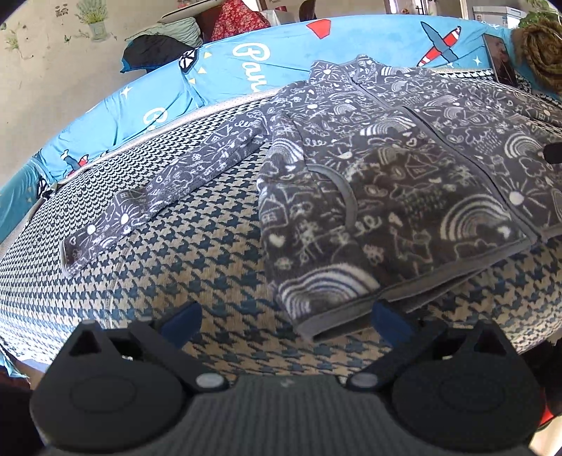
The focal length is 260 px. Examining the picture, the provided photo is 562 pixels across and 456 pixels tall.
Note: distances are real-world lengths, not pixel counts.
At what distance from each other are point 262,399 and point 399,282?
118mm

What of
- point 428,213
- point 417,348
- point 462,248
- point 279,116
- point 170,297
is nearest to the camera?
point 417,348

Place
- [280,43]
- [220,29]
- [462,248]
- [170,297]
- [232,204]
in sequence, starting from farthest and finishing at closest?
[220,29]
[280,43]
[232,204]
[170,297]
[462,248]

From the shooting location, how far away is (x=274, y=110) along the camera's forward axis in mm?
384

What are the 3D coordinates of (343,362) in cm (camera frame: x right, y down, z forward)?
(3.7, 8.0, 15.8)

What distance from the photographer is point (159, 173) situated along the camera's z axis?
1.210 ft

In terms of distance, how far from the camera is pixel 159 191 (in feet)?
1.04

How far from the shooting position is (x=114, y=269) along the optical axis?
24.0cm

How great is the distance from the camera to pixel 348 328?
157 millimetres

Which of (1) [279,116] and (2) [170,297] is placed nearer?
(2) [170,297]

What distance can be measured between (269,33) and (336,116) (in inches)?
14.03

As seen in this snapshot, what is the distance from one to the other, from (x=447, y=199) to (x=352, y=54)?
512 mm

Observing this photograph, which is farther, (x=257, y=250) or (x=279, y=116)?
(x=279, y=116)

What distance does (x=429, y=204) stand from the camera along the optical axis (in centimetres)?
16.7

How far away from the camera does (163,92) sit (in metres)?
0.54

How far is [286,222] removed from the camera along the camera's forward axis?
0.20 metres

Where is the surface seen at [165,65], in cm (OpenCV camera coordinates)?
(-31.1, -45.3, 50.5)

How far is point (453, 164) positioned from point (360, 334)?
0.16 meters

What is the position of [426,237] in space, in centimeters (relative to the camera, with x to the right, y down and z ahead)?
(9.2, -0.3, 15.6)

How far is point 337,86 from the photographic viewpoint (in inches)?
16.88

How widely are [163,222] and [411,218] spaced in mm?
256

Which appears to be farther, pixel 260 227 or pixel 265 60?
pixel 265 60
